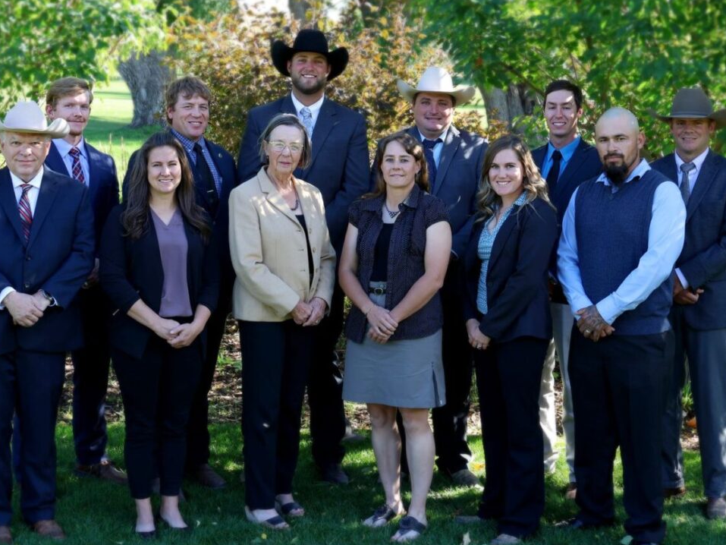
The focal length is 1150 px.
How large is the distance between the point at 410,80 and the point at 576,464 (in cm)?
431

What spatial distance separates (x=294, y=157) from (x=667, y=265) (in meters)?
1.86

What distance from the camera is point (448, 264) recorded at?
591cm

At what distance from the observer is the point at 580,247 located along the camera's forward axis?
5.56m

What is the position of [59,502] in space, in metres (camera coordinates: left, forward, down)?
(1.64, 6.24, 1.24)

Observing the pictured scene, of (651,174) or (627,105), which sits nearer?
(651,174)

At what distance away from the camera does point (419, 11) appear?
8876 millimetres

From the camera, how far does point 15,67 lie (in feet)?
28.7

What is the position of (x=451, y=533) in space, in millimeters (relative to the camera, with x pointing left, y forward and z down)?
(-441, 5788, 1304)

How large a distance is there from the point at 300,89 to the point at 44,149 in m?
1.46

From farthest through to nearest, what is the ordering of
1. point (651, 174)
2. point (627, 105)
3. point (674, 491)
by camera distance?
point (627, 105) > point (674, 491) > point (651, 174)

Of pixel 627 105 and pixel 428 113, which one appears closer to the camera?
pixel 428 113

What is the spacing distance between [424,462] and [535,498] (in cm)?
57

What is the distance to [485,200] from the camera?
568 cm

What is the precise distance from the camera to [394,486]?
5.96m

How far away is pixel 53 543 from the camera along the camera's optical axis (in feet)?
18.3

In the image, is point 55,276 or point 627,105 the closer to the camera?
point 55,276

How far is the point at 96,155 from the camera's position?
6312mm

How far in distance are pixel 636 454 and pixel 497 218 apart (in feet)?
4.27

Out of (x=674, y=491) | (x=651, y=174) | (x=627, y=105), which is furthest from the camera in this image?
(x=627, y=105)

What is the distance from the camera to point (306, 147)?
5775 mm

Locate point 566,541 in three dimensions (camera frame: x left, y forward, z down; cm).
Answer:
(-99, 564, 131)

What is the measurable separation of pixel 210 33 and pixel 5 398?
4517 mm
